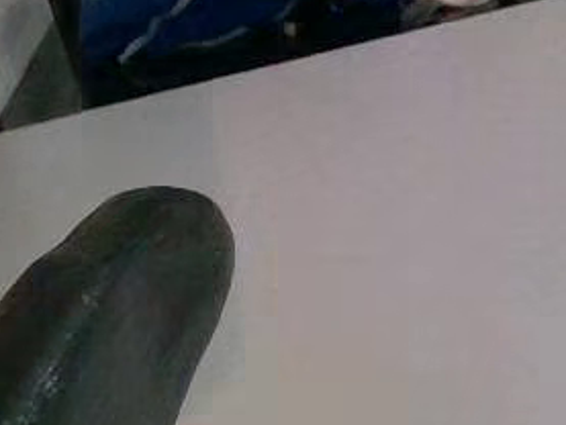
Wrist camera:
Determine the distance from the point at [27, 387] to the point at [162, 276]. Report lengths in millimeters.
Answer:
24 millimetres
Estimate the distance between the camera and the point at [109, 260]. Report lengths in millimeters.
Answer:
81 millimetres
How far into the scene is the point at [174, 60], counting from the camera? Report lengths in millimeters.
Answer:
789 millimetres
